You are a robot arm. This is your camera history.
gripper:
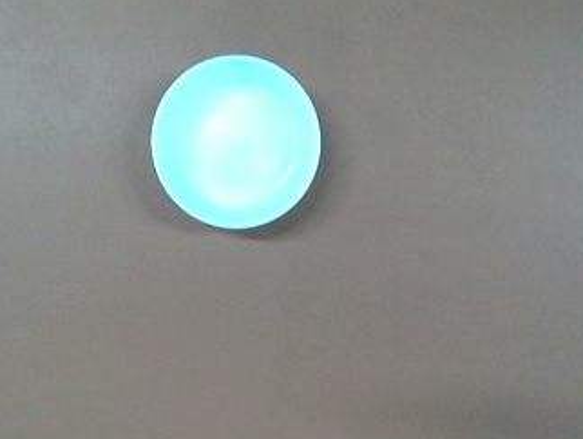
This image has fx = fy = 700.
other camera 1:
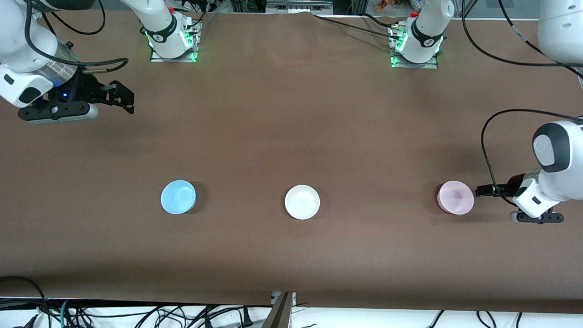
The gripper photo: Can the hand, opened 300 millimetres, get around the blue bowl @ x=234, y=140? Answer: Yes.
